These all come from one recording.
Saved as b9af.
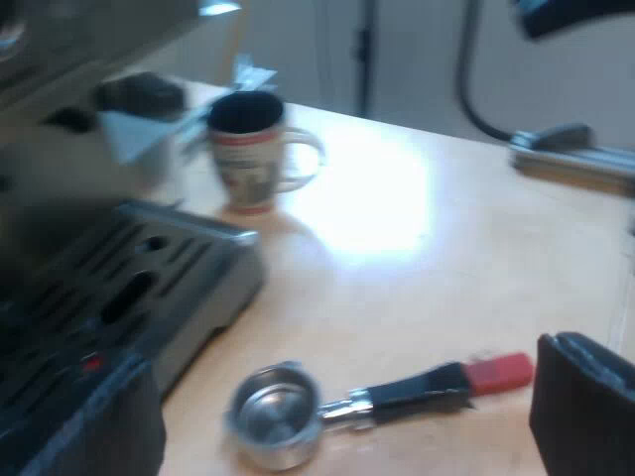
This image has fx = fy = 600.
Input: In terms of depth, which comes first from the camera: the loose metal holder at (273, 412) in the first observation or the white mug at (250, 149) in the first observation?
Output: the loose metal holder
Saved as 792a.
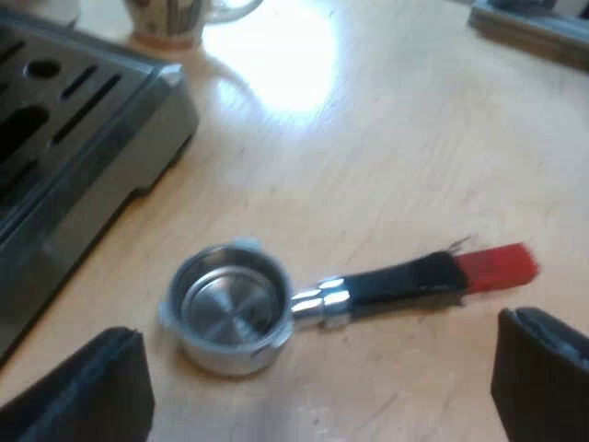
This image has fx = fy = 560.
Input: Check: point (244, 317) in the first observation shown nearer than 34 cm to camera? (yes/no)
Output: no
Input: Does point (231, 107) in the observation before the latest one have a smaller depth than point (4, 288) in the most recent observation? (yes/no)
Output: no
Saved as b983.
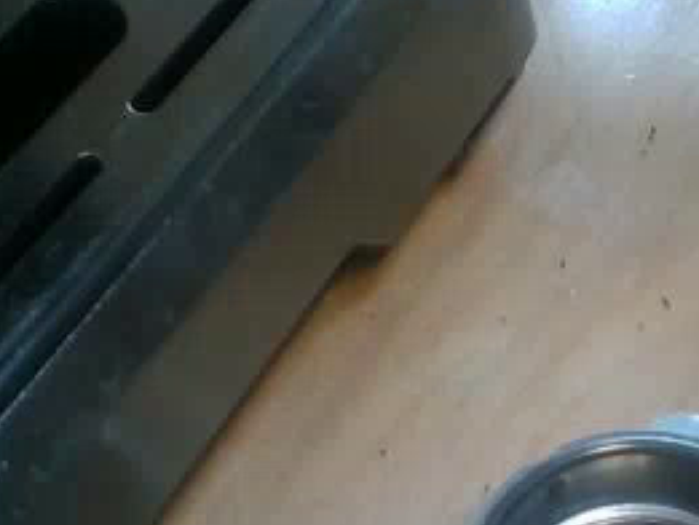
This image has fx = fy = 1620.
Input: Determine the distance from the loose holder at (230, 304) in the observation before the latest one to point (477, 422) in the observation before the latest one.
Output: 13.8 cm
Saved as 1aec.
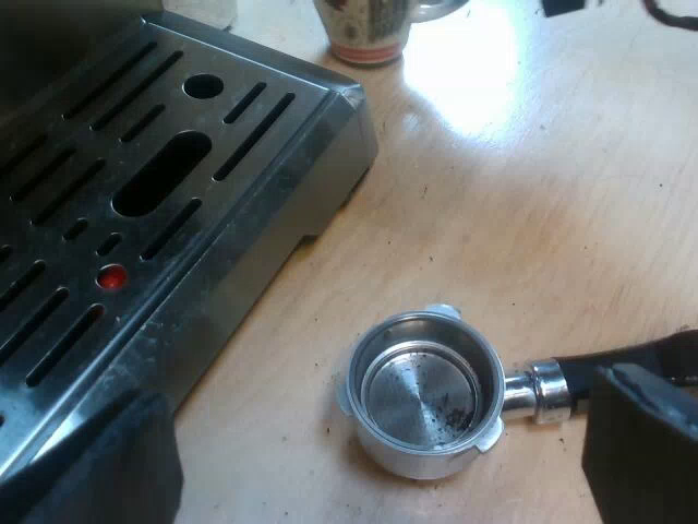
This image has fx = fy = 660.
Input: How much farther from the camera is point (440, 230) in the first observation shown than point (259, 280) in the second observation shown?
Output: 27.4 cm
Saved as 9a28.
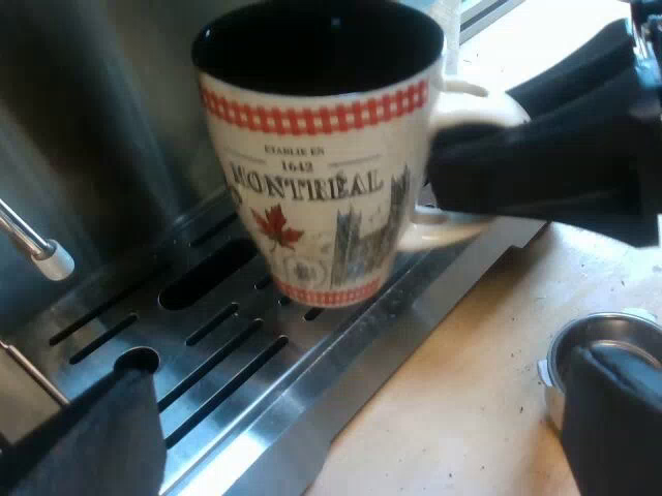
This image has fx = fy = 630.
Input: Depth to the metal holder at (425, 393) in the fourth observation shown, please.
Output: 26.4 cm
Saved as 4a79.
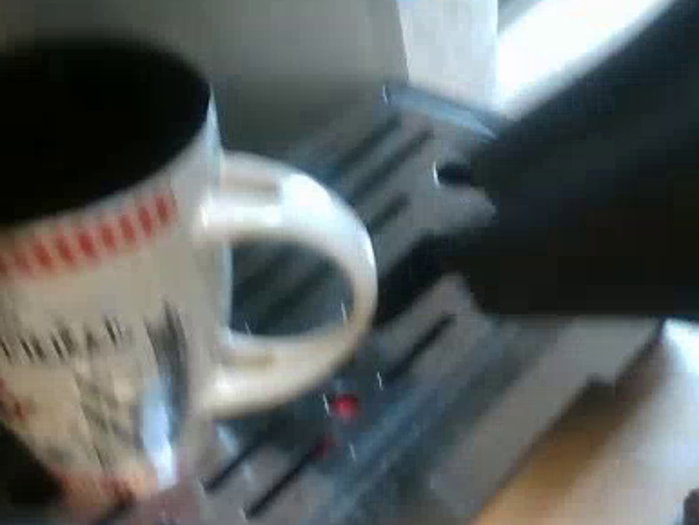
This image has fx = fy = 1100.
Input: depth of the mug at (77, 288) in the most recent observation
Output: 23.1 cm
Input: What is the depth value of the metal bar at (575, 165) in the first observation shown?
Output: 60.3 cm
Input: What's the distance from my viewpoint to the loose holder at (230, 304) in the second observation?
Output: 28.0 cm
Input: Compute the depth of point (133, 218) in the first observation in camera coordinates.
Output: 48.5 cm
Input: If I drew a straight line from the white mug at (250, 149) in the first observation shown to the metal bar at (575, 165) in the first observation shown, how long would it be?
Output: 32.3 cm
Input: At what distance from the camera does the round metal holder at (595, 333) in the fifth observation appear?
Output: 28.9 cm
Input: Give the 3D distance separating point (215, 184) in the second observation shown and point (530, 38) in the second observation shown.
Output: 33.6 cm
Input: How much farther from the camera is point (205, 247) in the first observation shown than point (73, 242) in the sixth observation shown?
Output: 23.3 cm
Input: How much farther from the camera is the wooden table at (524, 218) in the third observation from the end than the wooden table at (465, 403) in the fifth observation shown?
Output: 5.0 cm
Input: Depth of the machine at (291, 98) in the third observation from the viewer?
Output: 28.9 cm
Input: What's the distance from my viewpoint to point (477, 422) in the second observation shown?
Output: 28.3 cm
